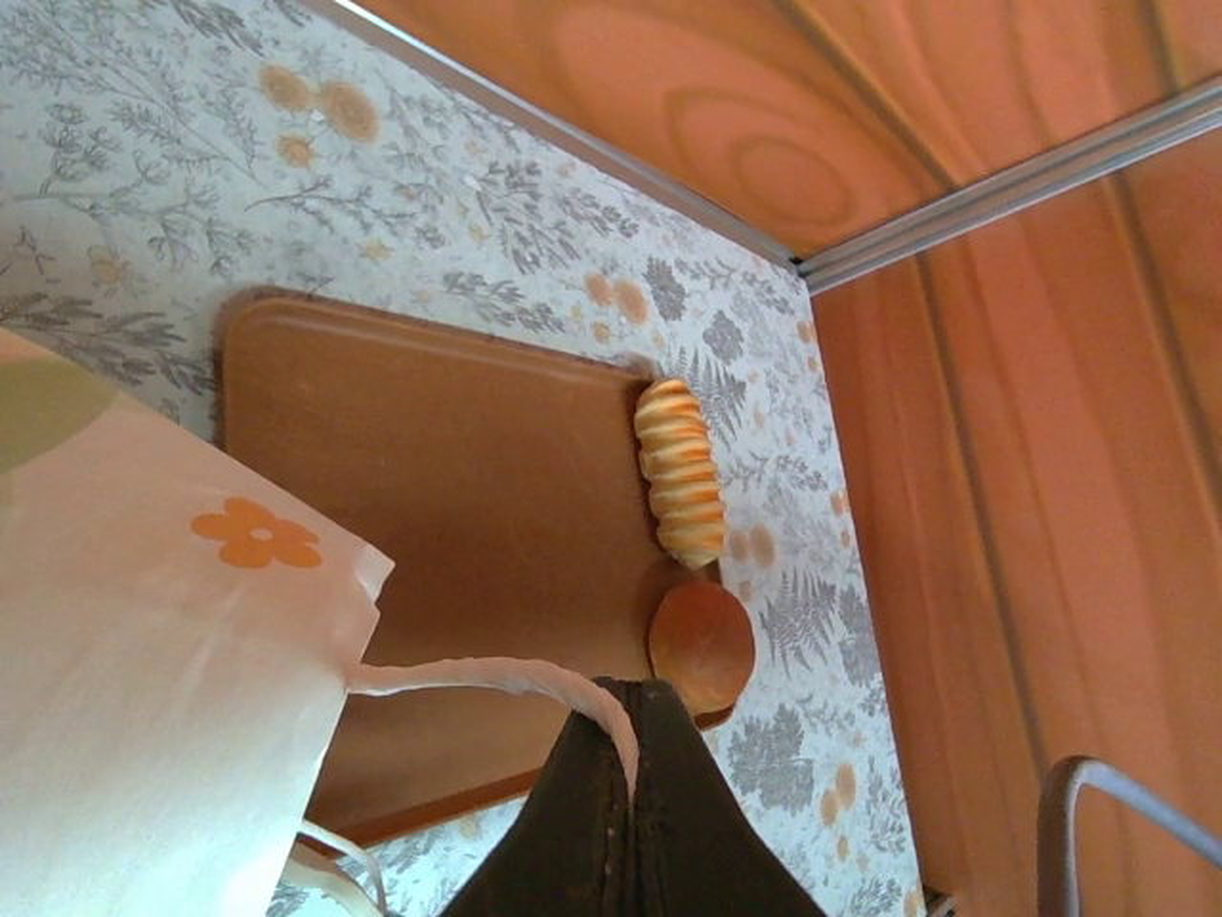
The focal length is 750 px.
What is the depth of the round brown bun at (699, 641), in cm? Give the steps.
True span ≈ 8.4 cm
Endpoints: (661, 603), (743, 686)
Apparent span = √((743 − 661)² + (686 − 603)²) = 117 px
Depth = focal length × true span / apparent span = 750 × 8.4 / 117 = 53.8 cm
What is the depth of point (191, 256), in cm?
36.1
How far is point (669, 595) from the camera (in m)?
0.54
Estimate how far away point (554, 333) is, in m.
0.55
